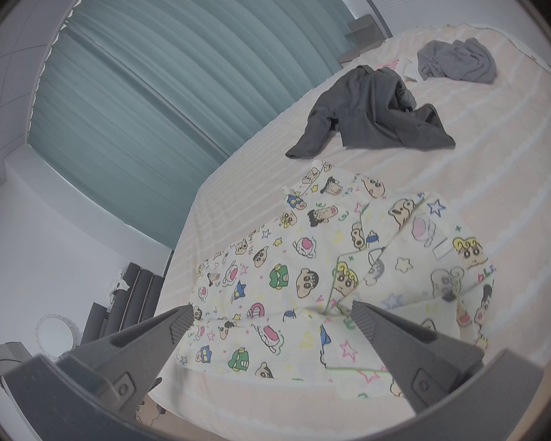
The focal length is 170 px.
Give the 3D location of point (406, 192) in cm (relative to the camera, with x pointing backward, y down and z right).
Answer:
(-23.6, -4.7, 21.6)

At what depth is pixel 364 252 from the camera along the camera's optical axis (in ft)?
0.752

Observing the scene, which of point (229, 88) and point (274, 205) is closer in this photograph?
point (274, 205)

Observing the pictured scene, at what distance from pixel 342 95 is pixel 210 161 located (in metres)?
1.397

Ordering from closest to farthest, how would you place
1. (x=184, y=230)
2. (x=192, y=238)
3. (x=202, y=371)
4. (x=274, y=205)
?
1. (x=202, y=371)
2. (x=274, y=205)
3. (x=192, y=238)
4. (x=184, y=230)

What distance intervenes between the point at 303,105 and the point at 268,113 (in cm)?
57.6

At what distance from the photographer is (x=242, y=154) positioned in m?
1.043

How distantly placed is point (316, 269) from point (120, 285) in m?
2.261

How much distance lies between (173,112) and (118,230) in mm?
1614

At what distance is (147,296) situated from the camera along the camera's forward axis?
62.46 inches

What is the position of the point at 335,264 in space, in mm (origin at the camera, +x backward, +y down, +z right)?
(-246, 68, 93)

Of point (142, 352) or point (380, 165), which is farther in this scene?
point (380, 165)

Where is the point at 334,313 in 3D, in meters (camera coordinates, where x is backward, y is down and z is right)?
(-0.203, 0.126, 0.081)

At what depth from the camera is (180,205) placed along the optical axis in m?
1.799

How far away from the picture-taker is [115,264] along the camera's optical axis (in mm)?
1524

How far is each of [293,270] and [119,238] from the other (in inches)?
93.59

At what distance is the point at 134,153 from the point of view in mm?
1284

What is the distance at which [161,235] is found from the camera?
2018mm

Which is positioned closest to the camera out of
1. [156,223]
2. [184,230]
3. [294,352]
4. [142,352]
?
[142,352]

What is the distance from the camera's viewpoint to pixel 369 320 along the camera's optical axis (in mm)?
72

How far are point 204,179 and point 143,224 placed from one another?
1.111 metres

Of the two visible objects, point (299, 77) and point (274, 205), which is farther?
point (299, 77)

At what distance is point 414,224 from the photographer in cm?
19.9
